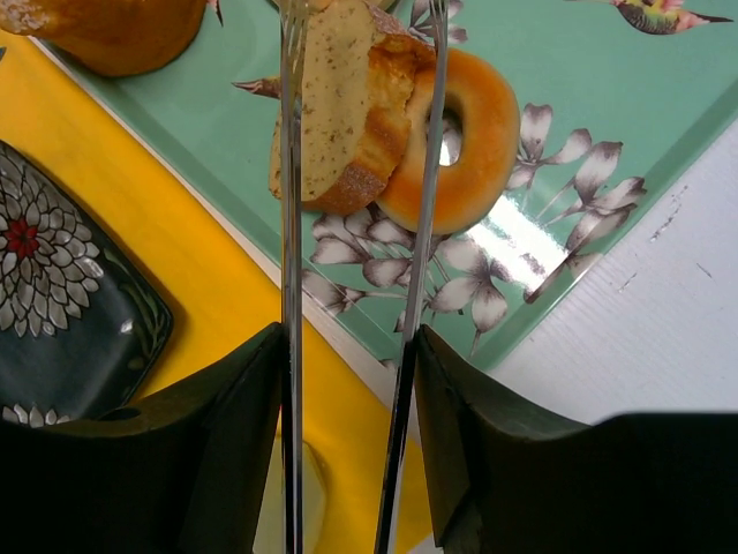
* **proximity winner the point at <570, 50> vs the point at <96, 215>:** The point at <570, 50>.
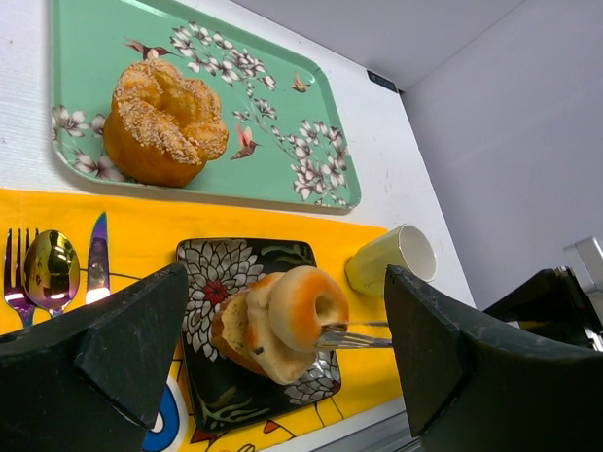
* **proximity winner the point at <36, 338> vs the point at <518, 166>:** The point at <36, 338>.
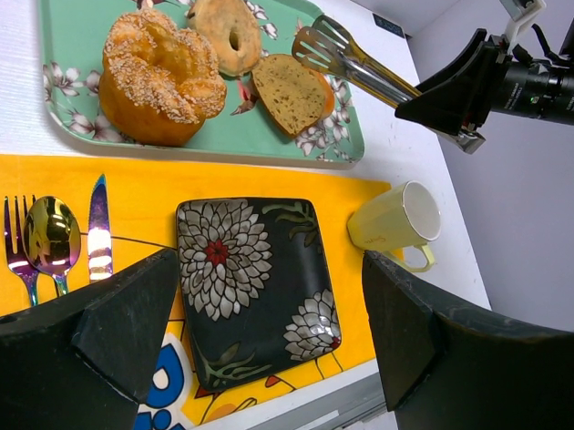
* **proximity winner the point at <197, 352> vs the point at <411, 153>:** The point at <197, 352>.
